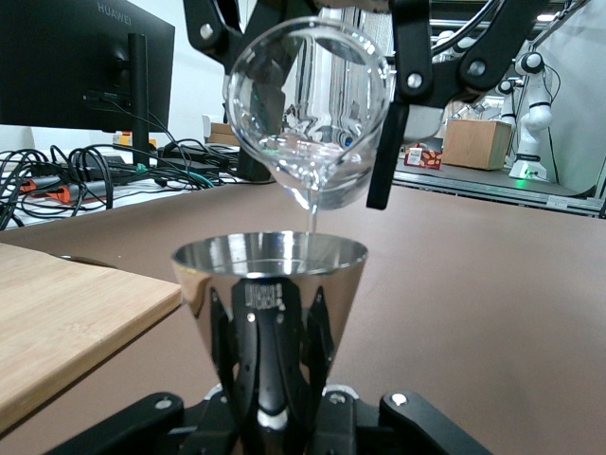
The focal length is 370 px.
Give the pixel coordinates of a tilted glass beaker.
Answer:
(312, 114)

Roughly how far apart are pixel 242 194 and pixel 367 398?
0.664 metres

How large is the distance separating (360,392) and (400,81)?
0.193m

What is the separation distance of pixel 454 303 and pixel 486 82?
294 millimetres

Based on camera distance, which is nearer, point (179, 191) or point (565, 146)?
point (179, 191)

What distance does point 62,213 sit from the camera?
564 mm

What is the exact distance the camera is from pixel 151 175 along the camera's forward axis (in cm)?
86.4

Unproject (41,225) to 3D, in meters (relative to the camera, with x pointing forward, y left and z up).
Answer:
(0.488, 0.356, 0.008)

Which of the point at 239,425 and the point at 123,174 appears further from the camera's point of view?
the point at 123,174

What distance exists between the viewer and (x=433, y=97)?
0.153 metres

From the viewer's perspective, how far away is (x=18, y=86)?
0.683 meters

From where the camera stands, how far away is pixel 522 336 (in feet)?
1.112

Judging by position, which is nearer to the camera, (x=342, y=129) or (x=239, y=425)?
(x=239, y=425)

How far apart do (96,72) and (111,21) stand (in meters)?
0.132

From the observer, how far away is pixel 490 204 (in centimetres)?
110.9

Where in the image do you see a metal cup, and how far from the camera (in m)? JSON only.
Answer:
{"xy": [270, 275], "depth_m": 0.074}

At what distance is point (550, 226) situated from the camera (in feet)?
2.874

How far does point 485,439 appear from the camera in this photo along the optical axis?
0.215 m

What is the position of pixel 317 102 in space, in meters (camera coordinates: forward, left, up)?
(0.153, -0.005, 0.054)
